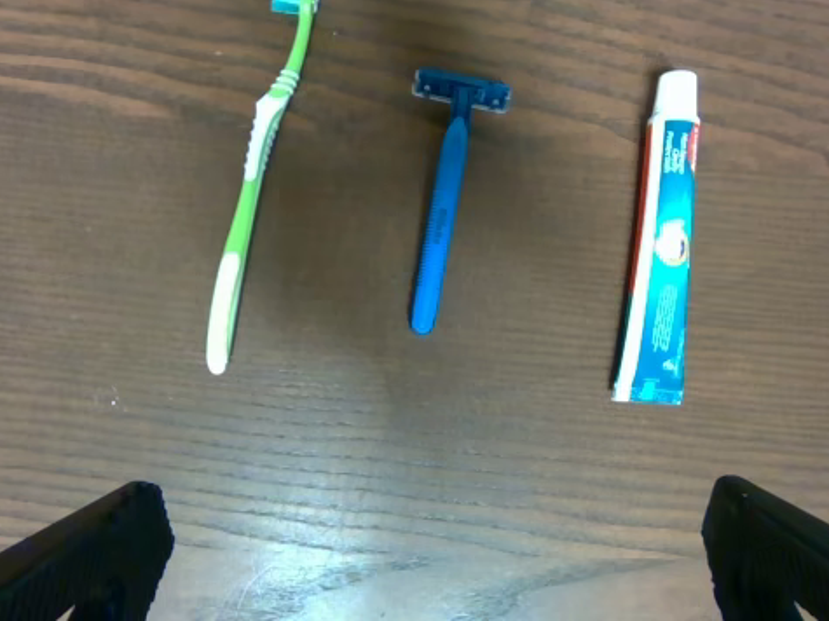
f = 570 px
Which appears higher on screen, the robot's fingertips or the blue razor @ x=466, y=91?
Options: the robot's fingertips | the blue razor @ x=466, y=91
the blue razor @ x=466, y=91
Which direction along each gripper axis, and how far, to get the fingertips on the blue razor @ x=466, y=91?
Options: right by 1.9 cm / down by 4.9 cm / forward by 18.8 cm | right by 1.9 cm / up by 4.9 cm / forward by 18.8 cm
right by 1.9 cm / up by 4.9 cm / forward by 18.8 cm
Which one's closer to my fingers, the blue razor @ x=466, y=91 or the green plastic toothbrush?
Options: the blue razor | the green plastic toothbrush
the green plastic toothbrush
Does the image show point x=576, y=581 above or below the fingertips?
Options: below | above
below
